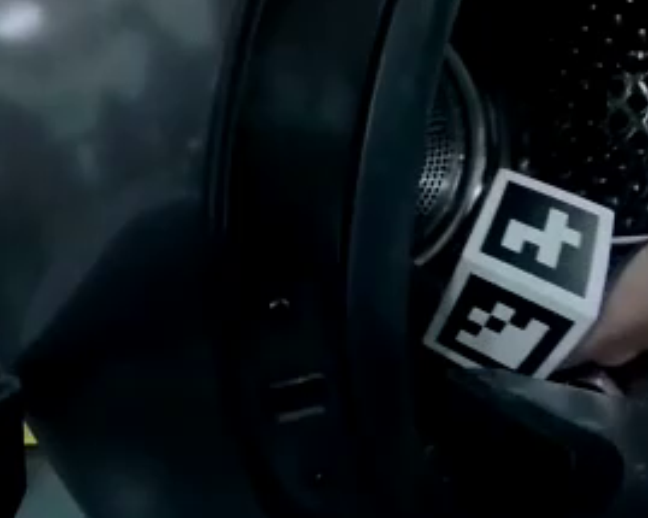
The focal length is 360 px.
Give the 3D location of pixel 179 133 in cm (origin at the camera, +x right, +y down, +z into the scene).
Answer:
(-2.9, -2.6, 6.7)

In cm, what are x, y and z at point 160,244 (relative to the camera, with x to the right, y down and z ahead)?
(-3.6, -0.3, 7.5)

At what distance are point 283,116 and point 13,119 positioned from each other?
2.39 inches

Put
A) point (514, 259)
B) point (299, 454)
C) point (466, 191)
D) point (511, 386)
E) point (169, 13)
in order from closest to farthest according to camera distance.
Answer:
point (169, 13) < point (511, 386) < point (299, 454) < point (514, 259) < point (466, 191)

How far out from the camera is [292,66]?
0.07 metres

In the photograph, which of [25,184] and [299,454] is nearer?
[25,184]

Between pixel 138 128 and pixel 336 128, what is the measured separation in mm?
47

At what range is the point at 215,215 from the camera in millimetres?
83

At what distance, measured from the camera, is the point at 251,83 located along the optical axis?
0.242ft

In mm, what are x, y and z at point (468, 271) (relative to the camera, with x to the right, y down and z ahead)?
(67, 6, 171)

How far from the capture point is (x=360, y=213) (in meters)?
0.09

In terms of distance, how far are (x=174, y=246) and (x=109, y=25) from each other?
5.1 centimetres

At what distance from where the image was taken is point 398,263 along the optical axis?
0.09 meters

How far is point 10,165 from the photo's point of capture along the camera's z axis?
0.06m

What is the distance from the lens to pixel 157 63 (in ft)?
0.20

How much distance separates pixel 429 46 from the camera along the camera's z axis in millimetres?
77

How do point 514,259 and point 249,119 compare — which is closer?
point 249,119

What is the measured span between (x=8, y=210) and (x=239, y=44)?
6.4 cm

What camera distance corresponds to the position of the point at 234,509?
0.352 feet

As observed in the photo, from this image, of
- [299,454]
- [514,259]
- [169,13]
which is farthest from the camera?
[514,259]

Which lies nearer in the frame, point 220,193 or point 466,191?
point 220,193

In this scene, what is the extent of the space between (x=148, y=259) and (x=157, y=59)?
0.144ft

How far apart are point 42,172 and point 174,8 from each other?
0.05 meters
